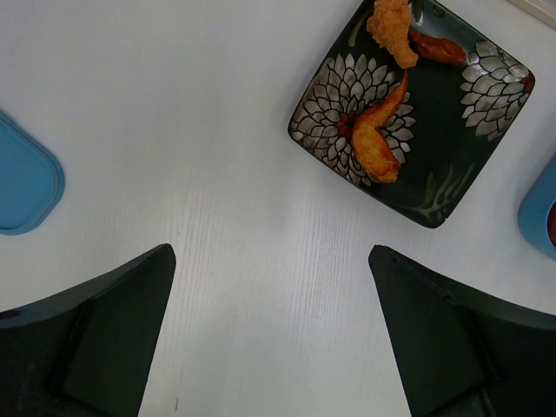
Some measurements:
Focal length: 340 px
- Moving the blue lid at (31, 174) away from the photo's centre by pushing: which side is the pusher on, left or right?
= right
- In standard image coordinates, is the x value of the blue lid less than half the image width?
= yes
